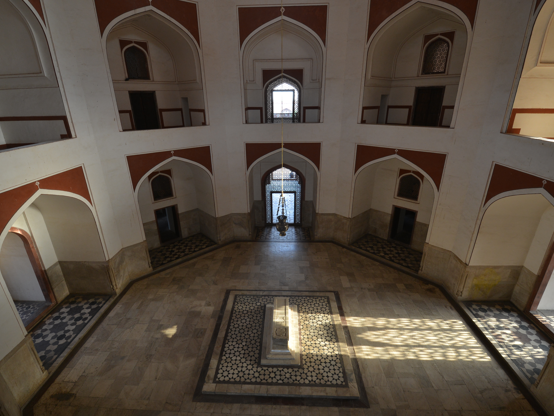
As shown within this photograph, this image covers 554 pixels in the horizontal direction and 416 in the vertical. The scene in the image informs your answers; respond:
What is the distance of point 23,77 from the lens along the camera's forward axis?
4948 mm

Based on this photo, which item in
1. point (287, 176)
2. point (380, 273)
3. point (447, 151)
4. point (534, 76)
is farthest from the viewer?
point (287, 176)

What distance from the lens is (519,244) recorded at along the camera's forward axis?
579 cm

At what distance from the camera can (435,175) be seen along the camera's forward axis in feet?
20.8

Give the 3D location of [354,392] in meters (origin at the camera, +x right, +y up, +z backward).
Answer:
(1.12, -2.66, -4.33)

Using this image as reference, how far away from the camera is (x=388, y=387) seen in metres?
4.42

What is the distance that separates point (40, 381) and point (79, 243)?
2.56 m

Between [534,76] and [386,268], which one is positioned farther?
[386,268]

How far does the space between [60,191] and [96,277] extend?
2182mm

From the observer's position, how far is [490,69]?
515 centimetres

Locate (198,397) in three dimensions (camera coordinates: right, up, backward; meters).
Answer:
(-1.14, -2.76, -4.28)

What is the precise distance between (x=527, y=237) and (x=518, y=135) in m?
2.18

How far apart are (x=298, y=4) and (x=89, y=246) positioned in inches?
276

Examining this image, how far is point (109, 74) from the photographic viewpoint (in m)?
5.71

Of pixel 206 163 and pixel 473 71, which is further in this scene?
pixel 206 163

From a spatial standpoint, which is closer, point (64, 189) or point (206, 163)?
point (64, 189)

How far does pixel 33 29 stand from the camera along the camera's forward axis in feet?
15.3

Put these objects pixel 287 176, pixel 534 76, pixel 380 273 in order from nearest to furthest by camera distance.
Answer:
pixel 534 76 → pixel 380 273 → pixel 287 176

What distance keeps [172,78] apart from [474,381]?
9.00m

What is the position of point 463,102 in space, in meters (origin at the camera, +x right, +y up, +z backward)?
(3.44, 1.95, -5.58)

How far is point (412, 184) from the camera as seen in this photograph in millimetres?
8232

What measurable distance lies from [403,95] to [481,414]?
267 inches

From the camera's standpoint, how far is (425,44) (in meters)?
7.12
